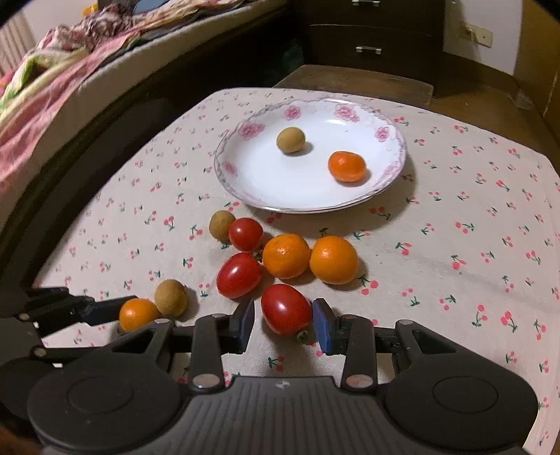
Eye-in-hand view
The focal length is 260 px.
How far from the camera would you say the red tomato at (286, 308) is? 16.0 centimetres
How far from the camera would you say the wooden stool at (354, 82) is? 39.7 centimetres
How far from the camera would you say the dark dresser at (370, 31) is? 67.5 centimetres
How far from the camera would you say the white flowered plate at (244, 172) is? 26.0 centimetres
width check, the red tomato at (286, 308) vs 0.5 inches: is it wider Yes
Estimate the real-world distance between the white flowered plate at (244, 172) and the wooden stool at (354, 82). 31.0 centimetres
